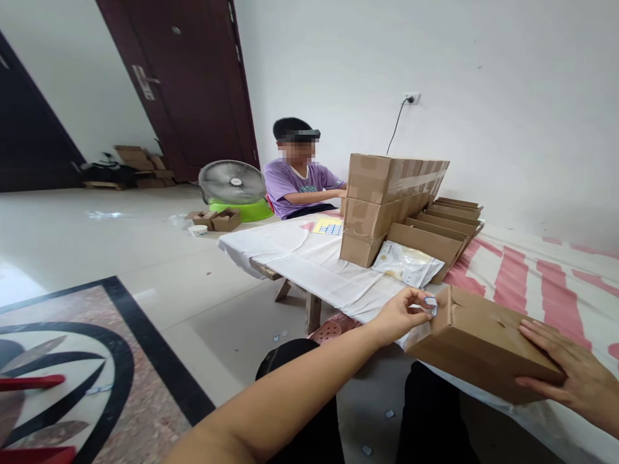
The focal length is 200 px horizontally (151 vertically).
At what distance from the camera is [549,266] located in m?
0.568

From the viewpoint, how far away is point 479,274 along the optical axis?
1.820ft

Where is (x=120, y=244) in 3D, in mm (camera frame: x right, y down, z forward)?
(-1541, 152, 2282)

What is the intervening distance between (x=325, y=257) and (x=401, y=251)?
264 mm

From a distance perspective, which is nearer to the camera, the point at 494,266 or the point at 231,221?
the point at 494,266

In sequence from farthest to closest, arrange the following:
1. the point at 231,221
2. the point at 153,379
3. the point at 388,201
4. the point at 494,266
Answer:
the point at 231,221, the point at 153,379, the point at 494,266, the point at 388,201

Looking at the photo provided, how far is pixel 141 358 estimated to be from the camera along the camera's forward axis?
3.191 ft

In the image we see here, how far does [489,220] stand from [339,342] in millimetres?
1316

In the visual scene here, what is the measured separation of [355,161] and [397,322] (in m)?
0.448

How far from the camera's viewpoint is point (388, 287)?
53.1 cm

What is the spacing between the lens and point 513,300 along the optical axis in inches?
17.11

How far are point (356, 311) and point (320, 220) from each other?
0.641 m

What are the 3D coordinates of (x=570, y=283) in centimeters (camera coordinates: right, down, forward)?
(90.0, 24.0, 47.3)

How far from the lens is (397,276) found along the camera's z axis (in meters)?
0.549

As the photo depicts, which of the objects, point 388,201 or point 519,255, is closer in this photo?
point 388,201

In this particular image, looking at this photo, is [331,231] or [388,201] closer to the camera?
[388,201]

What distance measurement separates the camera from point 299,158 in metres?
1.161

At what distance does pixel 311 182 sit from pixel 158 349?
1225mm

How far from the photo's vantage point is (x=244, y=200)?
224.4 cm

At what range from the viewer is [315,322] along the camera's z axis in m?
0.900

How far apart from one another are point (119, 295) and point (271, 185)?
1.087 meters

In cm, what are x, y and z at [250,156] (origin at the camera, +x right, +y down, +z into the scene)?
(-58.2, -106.7, 245.9)

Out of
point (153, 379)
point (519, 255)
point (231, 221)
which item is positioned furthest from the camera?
point (231, 221)
